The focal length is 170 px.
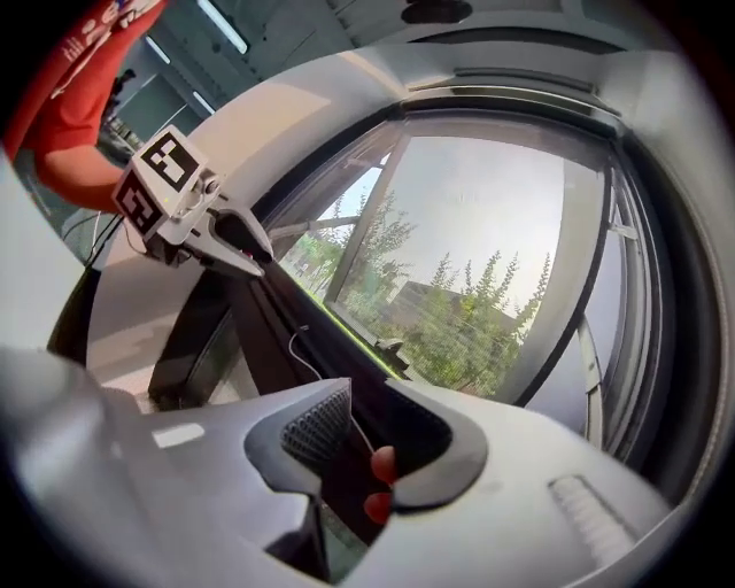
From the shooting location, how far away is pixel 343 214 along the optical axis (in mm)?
573

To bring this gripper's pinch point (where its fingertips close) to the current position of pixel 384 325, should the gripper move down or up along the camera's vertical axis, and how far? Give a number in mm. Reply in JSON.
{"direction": "down", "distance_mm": 48}

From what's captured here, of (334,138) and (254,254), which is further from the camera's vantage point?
(334,138)

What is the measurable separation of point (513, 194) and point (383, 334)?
1.842 feet

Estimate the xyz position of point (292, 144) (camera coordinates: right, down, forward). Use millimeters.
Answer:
(-193, -390, 349)

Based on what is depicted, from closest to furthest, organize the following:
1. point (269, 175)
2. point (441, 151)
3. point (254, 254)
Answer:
point (254, 254) < point (269, 175) < point (441, 151)

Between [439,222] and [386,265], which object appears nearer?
[439,222]

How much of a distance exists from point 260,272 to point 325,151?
1.404 feet

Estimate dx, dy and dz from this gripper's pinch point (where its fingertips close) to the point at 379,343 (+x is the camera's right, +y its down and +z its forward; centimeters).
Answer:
(4.6, 9.7, 41.1)

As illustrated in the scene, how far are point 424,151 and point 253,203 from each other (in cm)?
57.3

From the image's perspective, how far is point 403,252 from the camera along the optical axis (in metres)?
0.528

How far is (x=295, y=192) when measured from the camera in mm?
394

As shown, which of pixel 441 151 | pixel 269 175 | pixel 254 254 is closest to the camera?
pixel 254 254

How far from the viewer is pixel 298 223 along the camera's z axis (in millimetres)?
472

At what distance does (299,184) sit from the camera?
1.279 feet

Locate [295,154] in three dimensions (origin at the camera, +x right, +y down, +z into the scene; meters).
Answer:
(-0.188, -0.372, 0.371)

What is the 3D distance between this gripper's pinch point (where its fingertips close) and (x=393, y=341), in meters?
0.421

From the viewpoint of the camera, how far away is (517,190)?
33.7 cm

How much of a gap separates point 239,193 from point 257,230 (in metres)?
0.252

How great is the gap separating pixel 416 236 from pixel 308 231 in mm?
329

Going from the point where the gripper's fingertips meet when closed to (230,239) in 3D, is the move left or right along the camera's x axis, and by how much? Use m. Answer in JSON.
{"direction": "left", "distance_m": 0.184}

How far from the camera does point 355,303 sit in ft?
2.082

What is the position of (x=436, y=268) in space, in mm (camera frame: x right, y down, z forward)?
(195, -73, 462)

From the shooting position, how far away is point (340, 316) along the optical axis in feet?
2.041

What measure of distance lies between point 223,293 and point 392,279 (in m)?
0.516

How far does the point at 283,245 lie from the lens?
478 mm
